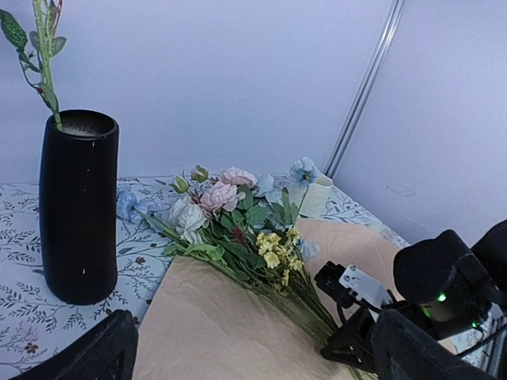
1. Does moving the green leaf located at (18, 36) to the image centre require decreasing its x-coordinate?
No.
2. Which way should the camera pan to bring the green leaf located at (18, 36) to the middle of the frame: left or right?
Left.
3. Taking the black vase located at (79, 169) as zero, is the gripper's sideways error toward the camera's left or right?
Right.
